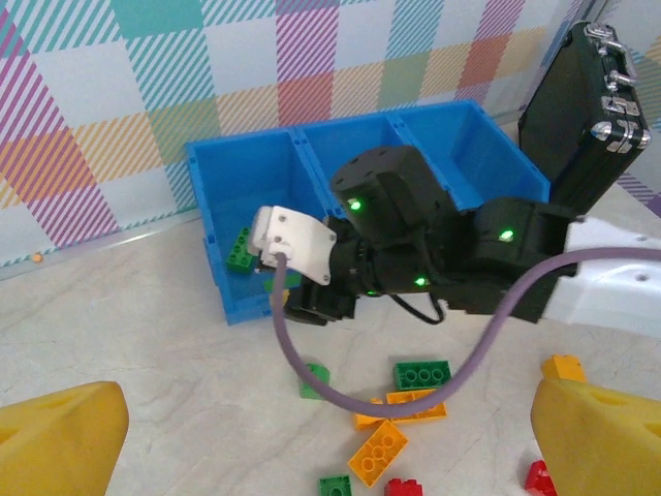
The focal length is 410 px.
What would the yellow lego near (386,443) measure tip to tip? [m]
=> about 0.062 m
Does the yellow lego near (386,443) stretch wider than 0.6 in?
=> yes
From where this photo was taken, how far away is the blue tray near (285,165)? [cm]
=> about 61.4 cm
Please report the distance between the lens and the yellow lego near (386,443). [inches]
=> about 16.9 in
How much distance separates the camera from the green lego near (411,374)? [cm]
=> about 47.6 cm
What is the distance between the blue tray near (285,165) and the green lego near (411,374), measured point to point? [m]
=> about 0.346 m
